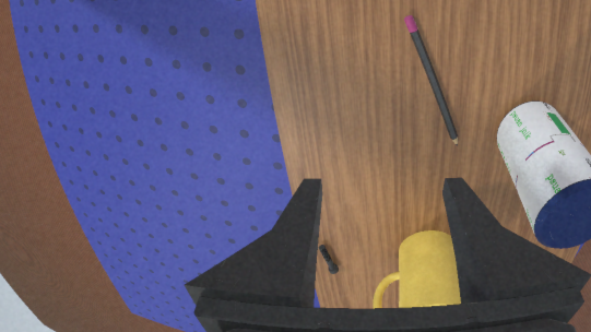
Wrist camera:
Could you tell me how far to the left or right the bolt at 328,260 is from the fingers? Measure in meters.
Maybe 0.042 m left.
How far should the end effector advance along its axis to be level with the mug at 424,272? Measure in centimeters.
Roughly 11.2 cm ahead of the tips.
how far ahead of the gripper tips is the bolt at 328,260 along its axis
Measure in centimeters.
Approximately 16.7 cm.
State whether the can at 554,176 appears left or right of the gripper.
From what I can see, right.
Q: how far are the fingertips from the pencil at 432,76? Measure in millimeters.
approx 178 mm
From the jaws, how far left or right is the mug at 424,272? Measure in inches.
I'd say 2.4 in right.
